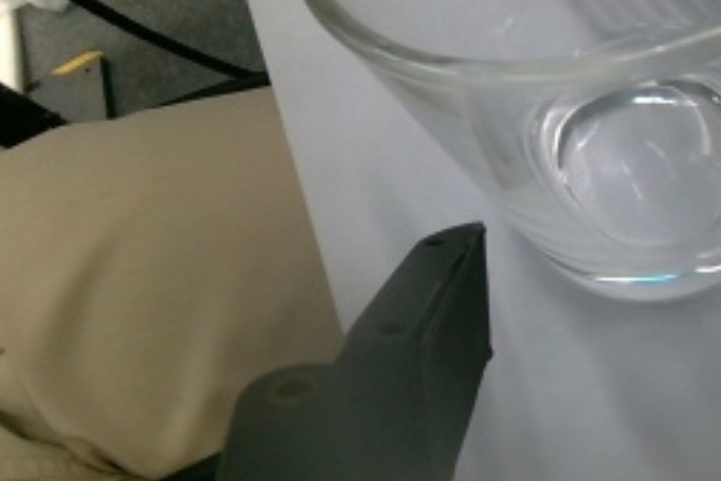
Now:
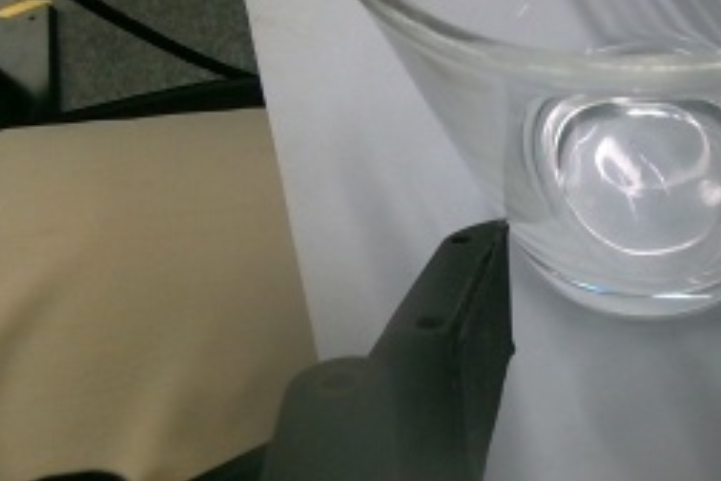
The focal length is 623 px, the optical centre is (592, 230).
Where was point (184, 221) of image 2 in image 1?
[209, 180]
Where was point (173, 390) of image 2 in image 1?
[214, 324]
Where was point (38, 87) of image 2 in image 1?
hidden
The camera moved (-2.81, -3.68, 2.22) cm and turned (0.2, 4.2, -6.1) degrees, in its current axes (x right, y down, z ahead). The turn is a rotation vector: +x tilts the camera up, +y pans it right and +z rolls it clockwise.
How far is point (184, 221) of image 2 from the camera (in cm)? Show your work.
In image 1: (209, 180)
Lens distortion: small
With the camera's turn undone = (209, 180) rotated by (-0.2, -4.2, 6.1) degrees = (151, 135)
Parallax in y = 135 - 221 = -86 px
Pixels from centre = 135 - 230 = -95 px
Depth = (focal length · move down - pixels from centre · move ahead) / parallax = (623 · (-3.68) - (-95) · 2.22) / (-86) = (-2292.64 - (-210.9)) / (-86) = -2081.74 / (-86) = 24.2 cm
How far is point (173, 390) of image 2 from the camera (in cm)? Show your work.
In image 1: (214, 324)
Lens distortion: small
With the camera's turn undone = (214, 324) rotated by (-0.2, -4.2, 6.1) degrees = (140, 286)
Parallax in y = 286 - 390 = -104 px
Pixels from centre = 286 - 230 = 56 px
Depth = (focal length · move down - pixels from centre · move ahead) / parallax = (623 · (-3.68) - 56 · 2.22) / (-104) = (-2292.64 - 124.32) / (-104) = -2416.96 / (-104) = 23.2 cm
